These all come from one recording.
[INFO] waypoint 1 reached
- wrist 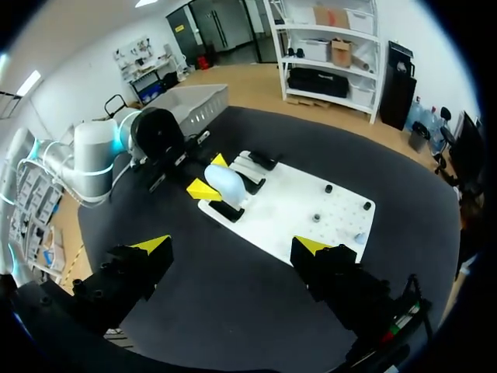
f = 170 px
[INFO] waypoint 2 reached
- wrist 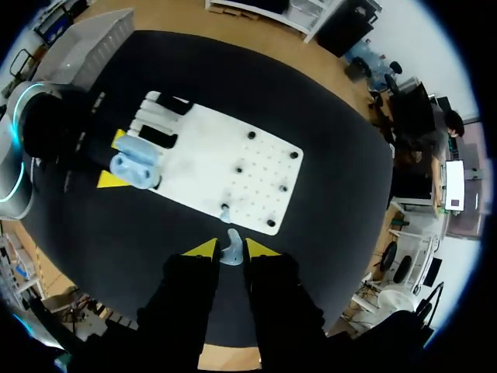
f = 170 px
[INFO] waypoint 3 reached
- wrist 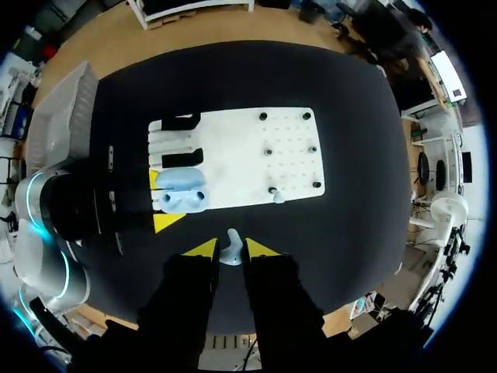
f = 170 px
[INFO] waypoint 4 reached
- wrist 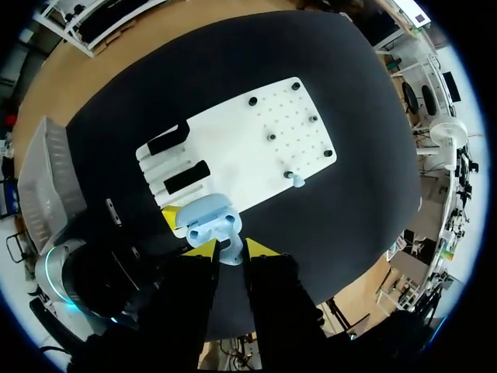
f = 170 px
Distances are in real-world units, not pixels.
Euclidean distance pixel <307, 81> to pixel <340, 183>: 0.19 m
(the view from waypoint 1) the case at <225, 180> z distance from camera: 0.18 m
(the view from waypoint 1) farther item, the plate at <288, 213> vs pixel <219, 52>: Pixel <219, 52>
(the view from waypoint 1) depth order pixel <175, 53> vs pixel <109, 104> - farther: Pixel <175, 53>
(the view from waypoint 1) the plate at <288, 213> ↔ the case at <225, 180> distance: 0.13 m
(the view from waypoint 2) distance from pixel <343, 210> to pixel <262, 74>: 0.33 m
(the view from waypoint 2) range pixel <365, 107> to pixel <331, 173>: 1.76 m
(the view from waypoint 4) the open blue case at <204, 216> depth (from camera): 0.13 m
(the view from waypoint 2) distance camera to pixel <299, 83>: 0.29 m
